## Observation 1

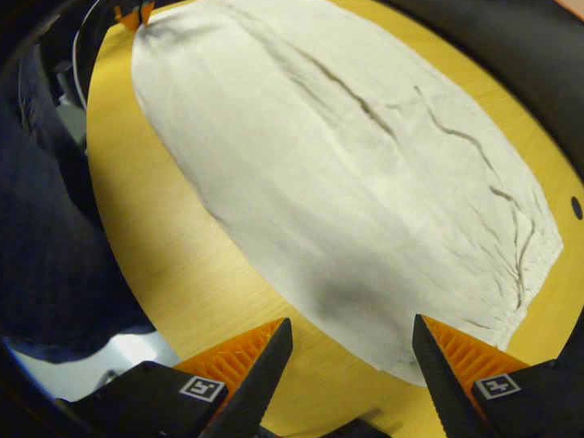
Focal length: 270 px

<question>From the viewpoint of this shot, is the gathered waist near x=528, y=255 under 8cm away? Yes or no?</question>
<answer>no</answer>
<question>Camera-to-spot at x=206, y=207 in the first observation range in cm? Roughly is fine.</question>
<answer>The spot at x=206, y=207 in the first observation sits 20cm from the camera.</answer>
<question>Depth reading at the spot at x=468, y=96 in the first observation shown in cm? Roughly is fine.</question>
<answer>The camera sees the spot at x=468, y=96 in the first observation shown at a depth of 30cm.</answer>
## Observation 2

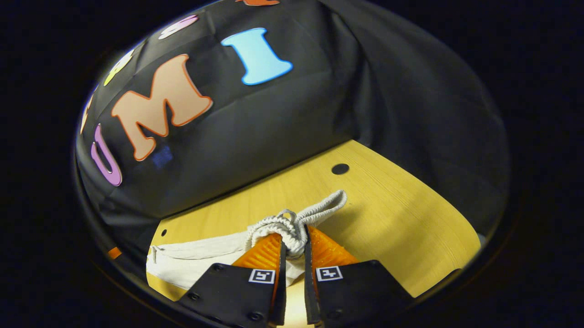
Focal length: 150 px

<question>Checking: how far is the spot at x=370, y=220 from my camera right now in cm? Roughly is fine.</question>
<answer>The scene depth at the spot at x=370, y=220 is 25cm.</answer>
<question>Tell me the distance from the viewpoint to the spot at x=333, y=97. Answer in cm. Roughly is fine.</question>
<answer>The distance from the camera to the spot at x=333, y=97 is 43cm.</answer>
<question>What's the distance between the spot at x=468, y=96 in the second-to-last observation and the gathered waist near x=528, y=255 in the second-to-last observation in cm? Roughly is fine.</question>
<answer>In the real scene, the spot at x=468, y=96 in the second-to-last observation and the gathered waist near x=528, y=255 in the second-to-last observation are separated by 30cm, point to point.</answer>
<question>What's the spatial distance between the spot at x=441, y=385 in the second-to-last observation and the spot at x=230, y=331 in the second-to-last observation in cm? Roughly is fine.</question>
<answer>A string stretched from the spot at x=441, y=385 in the second-to-last observation to the spot at x=230, y=331 in the second-to-last observation would measure 15cm.</answer>
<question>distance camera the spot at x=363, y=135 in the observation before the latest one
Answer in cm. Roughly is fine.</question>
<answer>The image puts the spot at x=363, y=135 in the observation before the latest one at a depth of 23cm.</answer>
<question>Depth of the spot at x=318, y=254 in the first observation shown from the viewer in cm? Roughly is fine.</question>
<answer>The distance from the camera to the spot at x=318, y=254 in the first observation shown comes out to 19cm.</answer>
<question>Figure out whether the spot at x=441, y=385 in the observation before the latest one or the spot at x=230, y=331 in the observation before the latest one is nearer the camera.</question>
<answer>Of the spot at x=230, y=331 in the observation before the latest one and the spot at x=441, y=385 in the observation before the latest one, the shallower in depth is the spot at x=441, y=385 in the observation before the latest one.</answer>
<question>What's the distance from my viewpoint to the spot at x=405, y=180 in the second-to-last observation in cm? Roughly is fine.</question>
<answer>The camera sees the spot at x=405, y=180 in the second-to-last observation at a depth of 22cm.</answer>
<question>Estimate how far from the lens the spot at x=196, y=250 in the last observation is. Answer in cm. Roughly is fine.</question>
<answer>From the lens, the spot at x=196, y=250 in the last observation is about 28cm away.</answer>
